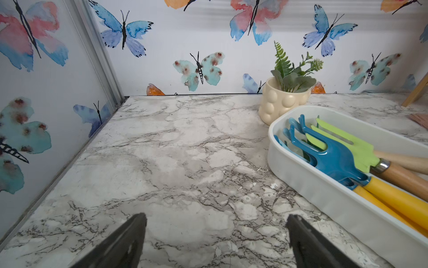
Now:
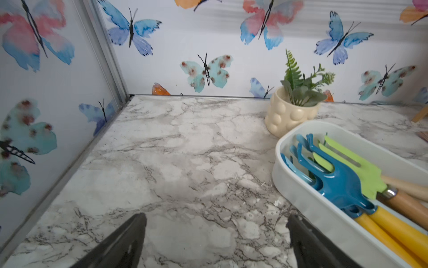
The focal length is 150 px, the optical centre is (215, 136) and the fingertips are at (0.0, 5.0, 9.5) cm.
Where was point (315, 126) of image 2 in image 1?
[307, 110]
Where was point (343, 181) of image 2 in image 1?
[336, 158]
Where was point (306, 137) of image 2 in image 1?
[298, 120]
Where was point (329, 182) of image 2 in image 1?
[323, 159]
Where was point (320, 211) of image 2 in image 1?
[316, 186]
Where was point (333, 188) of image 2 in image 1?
[327, 164]
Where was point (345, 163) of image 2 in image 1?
[338, 141]
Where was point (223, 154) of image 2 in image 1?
[219, 144]
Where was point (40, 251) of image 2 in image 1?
[33, 243]
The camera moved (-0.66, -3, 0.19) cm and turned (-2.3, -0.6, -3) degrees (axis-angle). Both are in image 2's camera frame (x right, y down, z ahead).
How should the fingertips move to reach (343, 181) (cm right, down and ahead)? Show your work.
Match in image 1: (336, 158)
Lens distortion: small
Without the rotation = (336, 158) rotated by (2.3, 0.6, 3) degrees = (337, 158)
Disparity in y = 158 - 181 = -23 px
Pixels from centre = 158 - 136 = 22 px
Depth = (focal length * move down - pixels from centre * move ahead) / disparity = (150 * (-3) - 22 * 0.19) / (-23) = (-450 - 4.18) / (-23) = -454.18 / (-23) = 19.7 cm
Right of the camera: about 16.7 cm
Down from the camera: about 5.5 cm
Offset = (right, down, depth) - fingertips = (16.7, 5.5, 19.7) - (0.0, 5.0, 9.5) = (16.7, 0.5, 10.2) cm
Would closing now pinch that exact spot? no
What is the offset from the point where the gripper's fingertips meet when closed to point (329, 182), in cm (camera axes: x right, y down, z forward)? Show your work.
Match in image 1: (323, 159)
Lens distortion: small
Without the rotation = (323, 159) rotated by (2.3, 0.6, 3) degrees = (324, 159)
Disparity in y = 159 - 182 = -23 px
Pixels from centre = 159 - 136 = 23 px
Depth = (focal length * move down - pixels from centre * move ahead) / disparity = (150 * (-3) - 23 * 0.19) / (-23) = (-450 - 4.37) / (-23) = -454.37 / (-23) = 19.8 cm
Right of the camera: about 15.0 cm
Down from the camera: about 5.6 cm
Offset = (right, down, depth) - fingertips = (15.0, 5.6, 19.8) - (0.0, 5.0, 9.5) = (15.0, 0.6, 10.3) cm
Would closing now pinch that exact spot? no
